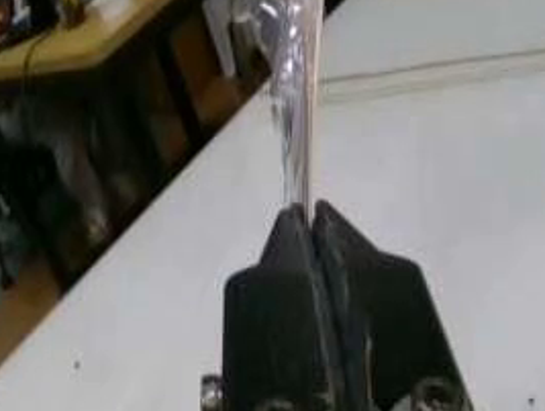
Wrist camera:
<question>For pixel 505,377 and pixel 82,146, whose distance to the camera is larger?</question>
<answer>Pixel 82,146.</answer>
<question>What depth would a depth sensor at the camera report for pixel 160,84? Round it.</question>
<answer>About 252 cm.</answer>
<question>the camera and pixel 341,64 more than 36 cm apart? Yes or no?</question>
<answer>Yes.</answer>
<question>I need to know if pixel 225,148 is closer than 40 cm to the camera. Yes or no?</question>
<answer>No.</answer>
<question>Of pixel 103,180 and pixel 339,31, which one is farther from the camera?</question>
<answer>Pixel 103,180.</answer>
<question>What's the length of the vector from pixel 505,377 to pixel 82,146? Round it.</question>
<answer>About 205 cm.</answer>
